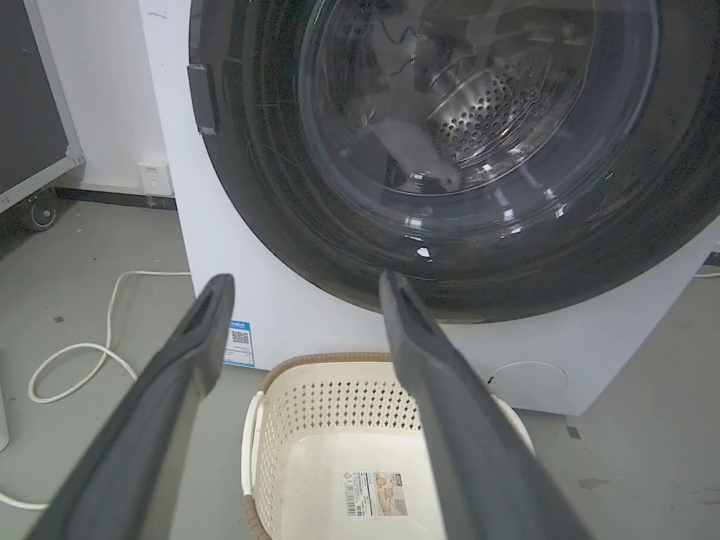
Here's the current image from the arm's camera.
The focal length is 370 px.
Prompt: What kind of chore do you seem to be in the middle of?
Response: Doing the laundry

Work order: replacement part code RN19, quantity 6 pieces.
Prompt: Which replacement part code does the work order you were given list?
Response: The work order lists part code RN19.

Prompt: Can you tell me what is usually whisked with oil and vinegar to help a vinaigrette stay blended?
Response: Mustard

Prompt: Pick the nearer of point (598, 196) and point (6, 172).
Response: Point (598, 196)

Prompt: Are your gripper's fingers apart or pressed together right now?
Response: My gripper is open, with its fingers apart.

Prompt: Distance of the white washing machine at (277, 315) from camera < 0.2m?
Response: No

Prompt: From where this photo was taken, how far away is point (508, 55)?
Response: Around 0.361m

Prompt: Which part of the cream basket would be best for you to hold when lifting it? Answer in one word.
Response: Handles

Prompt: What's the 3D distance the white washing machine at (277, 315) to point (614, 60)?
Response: Around 0.474m

